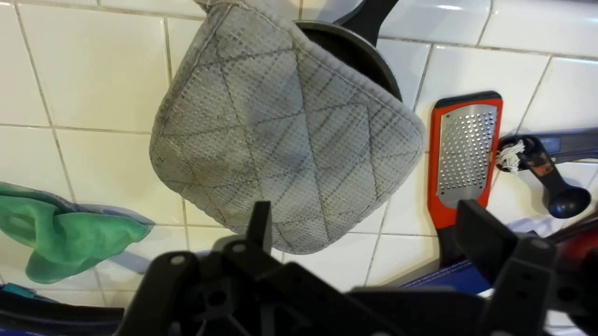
Could you work out the distance between the handle near (371, 19) and the towel near (290, 130) in metres? 0.106
How far from the camera would you say the towel near (290, 130) is in metres? 0.251
Assess if the handle near (371, 19) is at a larger distance from the camera than the point at (469, 157). Write 1 for yes and 0 for no. 0
What distance is the pot near (356, 58) from the camera at in metres? 0.264
Please tell me the depth of the point at (144, 298) as seen from the camera. Measure in metres. 0.091
Find the real distance, not the image one, between the pot near (356, 58) and the point at (228, 207). Measure in metres. 0.160
